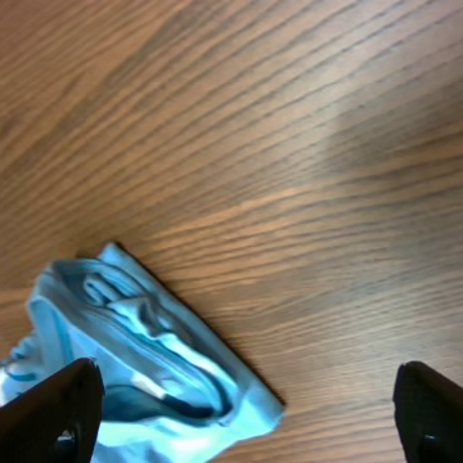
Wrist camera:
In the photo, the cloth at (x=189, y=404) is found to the left of the gripper.
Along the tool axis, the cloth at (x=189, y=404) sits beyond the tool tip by 15 centimeters.
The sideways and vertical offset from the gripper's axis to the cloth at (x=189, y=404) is 4 centimeters to the left and 16 centimeters down.
